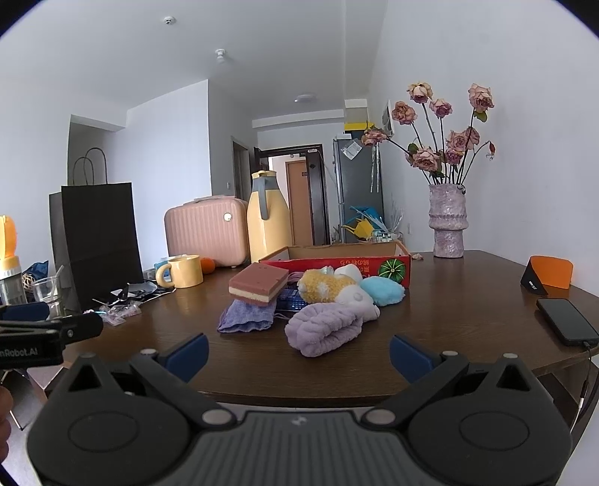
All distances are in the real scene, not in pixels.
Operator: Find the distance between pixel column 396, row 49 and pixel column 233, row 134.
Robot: 279.4 cm
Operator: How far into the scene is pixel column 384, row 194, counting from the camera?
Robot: 316.1 cm
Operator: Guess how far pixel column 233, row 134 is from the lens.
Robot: 371.8 cm
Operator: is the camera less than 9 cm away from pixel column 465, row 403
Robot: yep
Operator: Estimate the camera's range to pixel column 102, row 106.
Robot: 245.6 cm
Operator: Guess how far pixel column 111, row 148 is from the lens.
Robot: 307.2 cm
